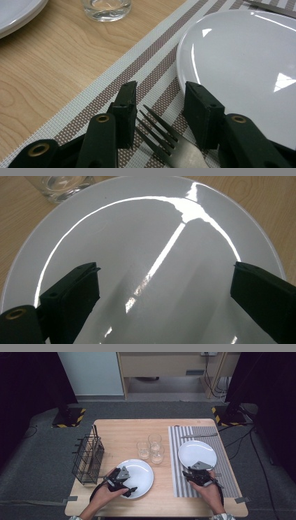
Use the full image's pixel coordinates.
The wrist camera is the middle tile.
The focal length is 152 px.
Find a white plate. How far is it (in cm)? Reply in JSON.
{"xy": [146, 242], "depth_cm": 14.2}
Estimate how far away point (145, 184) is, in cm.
15.3
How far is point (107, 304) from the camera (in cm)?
12.1
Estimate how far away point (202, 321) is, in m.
0.109
